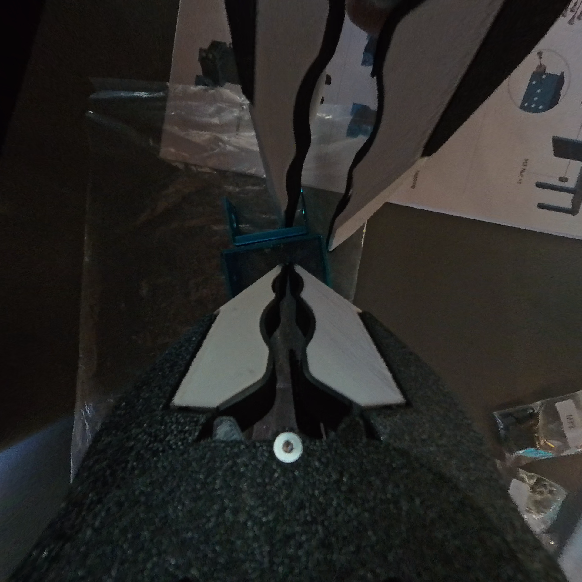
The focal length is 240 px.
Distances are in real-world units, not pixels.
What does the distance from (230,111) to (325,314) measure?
0.138 metres

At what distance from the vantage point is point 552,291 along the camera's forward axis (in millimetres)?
150

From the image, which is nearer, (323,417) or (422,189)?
(323,417)

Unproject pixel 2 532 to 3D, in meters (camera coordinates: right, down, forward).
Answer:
(-0.218, 0.182, 0.184)

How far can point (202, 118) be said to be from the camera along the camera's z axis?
149mm

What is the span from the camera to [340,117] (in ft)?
0.477

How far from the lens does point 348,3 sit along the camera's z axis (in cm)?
9.8

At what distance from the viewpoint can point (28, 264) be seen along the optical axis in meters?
0.162

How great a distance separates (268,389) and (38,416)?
0.208 metres

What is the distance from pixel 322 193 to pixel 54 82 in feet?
0.584

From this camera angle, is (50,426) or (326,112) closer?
(326,112)

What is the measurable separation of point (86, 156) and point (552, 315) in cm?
30.8

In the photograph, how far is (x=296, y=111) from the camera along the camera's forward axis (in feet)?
0.308

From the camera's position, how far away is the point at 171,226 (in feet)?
0.513

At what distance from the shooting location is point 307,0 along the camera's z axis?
0.072m

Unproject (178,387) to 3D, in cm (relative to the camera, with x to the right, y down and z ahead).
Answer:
(-3.1, 2.7, 6.8)

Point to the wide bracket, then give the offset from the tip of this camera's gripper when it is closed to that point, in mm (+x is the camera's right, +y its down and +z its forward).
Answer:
(229, 267), offset (-34, 2, -13)
